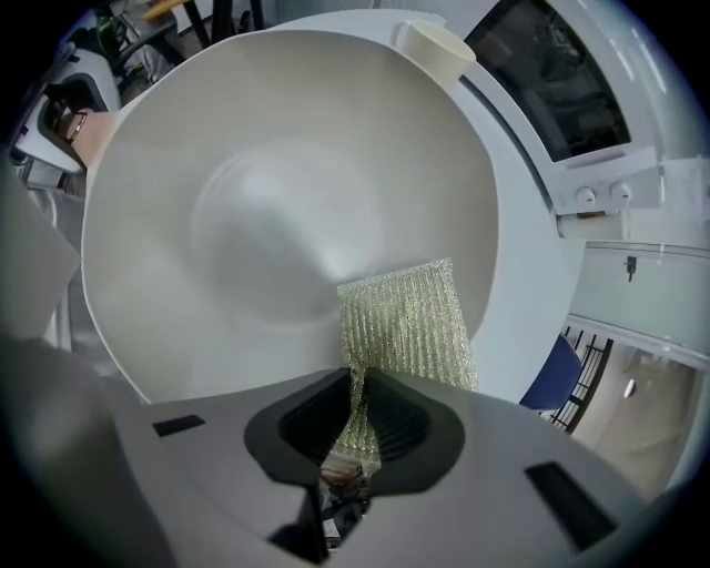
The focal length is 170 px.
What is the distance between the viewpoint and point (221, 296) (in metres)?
0.133

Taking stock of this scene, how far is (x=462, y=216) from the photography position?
11.5cm

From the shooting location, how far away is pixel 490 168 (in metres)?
0.088

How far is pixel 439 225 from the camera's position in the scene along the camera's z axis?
129 mm

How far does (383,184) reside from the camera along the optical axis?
5.58 inches

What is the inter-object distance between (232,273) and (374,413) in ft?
0.533

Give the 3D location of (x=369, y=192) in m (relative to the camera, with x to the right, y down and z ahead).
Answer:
(0.011, -0.086, 0.145)

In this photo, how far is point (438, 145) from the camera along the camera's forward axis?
0.346 feet

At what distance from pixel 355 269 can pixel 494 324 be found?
0.801 feet

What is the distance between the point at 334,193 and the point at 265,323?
136mm

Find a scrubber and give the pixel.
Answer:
(407, 323)

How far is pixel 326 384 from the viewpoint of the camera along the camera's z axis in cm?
8.2

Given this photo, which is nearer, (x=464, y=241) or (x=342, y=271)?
(x=464, y=241)

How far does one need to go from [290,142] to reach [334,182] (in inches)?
2.31

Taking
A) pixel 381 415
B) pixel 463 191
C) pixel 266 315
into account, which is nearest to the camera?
pixel 381 415

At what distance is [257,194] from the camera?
0.127 meters

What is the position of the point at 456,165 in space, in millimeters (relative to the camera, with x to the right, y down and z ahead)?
(79, -95, 106)

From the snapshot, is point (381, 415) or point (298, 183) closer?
point (381, 415)
